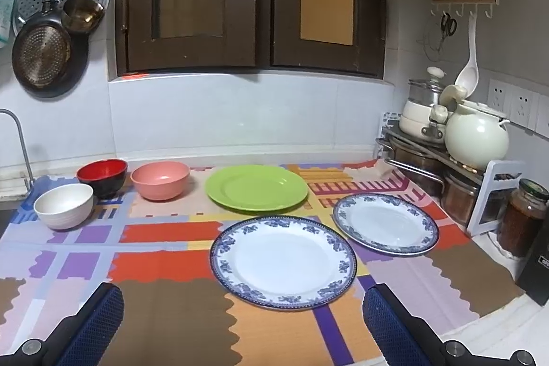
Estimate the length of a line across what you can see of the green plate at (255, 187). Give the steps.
Physical size: about 21.3 cm
Opposite edges: (204, 186), (308, 192)
Size in the image = sqrt((308 - 204)^2 + (192 - 186)^2) = 104 px
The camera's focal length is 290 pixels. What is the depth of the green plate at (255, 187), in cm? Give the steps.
Depth = focal length * physical size / size in the image = 290 * 21.3 / 104 = 59.4 cm
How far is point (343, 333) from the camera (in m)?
0.301
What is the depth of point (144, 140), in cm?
68.1
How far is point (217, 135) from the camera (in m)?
0.705
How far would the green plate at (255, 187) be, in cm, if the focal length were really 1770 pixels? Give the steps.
Depth = focal length * physical size / size in the image = 1770 * 21.3 / 104 = 362.5 cm
